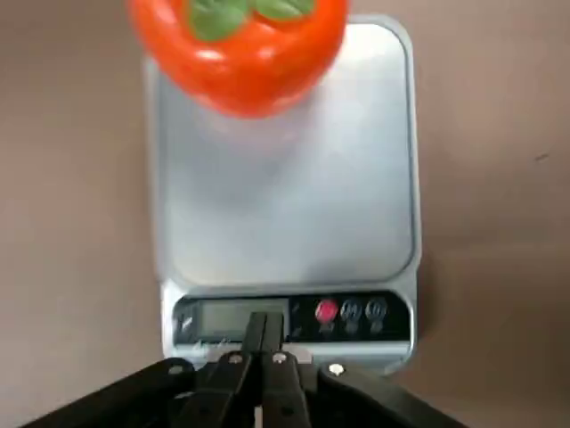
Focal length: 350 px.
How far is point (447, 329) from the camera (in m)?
0.224
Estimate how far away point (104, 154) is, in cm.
22.4
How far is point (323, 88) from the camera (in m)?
0.190
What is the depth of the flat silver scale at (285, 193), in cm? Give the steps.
Real size ~ 14.8 cm
Edges: (151, 204), (419, 191)
Size in pixels = sqrt((419 - 151)**2 + (204 - 191)**2) = 268 px
Distance = focal length * real size / size in pixels = 350 * 14.8 / 268 = 19.3 cm
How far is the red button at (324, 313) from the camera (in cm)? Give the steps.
Real size ~ 1.6 cm
Edges: (320, 323), (332, 299)
Size in pixels = sqrt((332 - 320)**2 + (323 - 299)**2) = 27 px
Distance = focal length * real size / size in pixels = 350 * 1.6 / 27 = 20.7 cm
